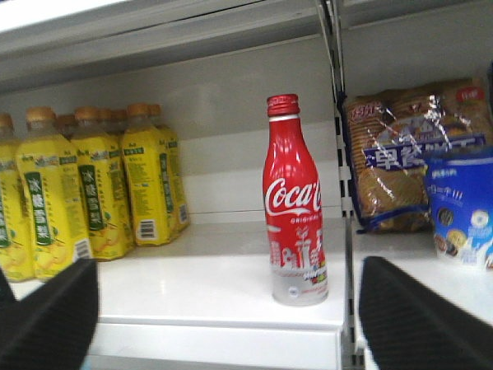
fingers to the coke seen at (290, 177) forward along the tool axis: 226 millimeters.
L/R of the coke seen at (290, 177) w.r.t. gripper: Right.
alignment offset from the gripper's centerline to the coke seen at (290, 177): Right: 54 millimeters, down: 49 millimeters.
